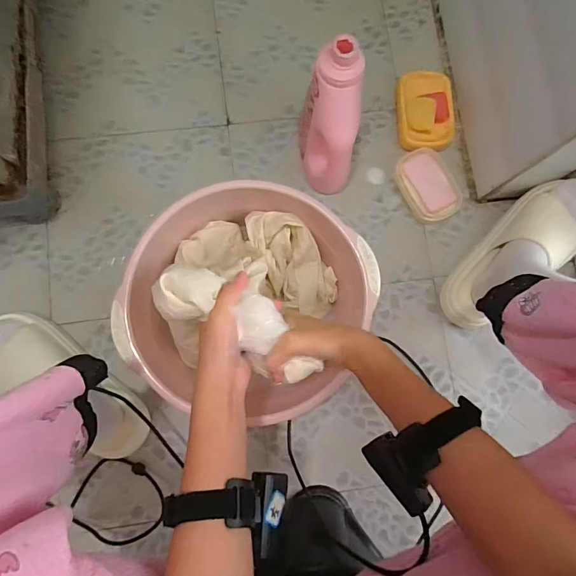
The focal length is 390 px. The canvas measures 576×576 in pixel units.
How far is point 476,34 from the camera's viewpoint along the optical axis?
60.0 centimetres

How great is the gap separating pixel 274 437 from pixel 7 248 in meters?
0.51

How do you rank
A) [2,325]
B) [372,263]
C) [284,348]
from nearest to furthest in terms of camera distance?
[284,348]
[372,263]
[2,325]

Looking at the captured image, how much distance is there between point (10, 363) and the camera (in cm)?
55.6

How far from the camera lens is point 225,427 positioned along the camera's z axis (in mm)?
354

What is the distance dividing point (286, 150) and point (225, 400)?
1.493ft

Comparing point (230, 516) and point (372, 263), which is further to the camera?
point (372, 263)

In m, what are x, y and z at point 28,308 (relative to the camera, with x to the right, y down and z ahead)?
(-0.405, 0.031, 0.615)

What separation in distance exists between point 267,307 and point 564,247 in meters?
0.46

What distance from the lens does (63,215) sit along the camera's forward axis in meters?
0.64

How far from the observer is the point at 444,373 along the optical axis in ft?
2.05

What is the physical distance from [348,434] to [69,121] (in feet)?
2.24

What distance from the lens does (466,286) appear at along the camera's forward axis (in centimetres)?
61.6

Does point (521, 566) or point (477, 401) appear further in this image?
point (477, 401)

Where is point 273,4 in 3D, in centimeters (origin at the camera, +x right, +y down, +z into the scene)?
(-2.6, -50.8, 70.7)

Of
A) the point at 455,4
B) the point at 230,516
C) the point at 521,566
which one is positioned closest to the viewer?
the point at 521,566

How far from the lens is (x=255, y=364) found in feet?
1.39

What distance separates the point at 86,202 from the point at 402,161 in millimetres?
523

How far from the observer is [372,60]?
677mm

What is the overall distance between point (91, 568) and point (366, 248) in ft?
1.36

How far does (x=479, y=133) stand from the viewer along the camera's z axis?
627mm

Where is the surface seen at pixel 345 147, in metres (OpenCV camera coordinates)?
(0.081, -0.196, 0.552)

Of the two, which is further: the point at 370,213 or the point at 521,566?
the point at 370,213
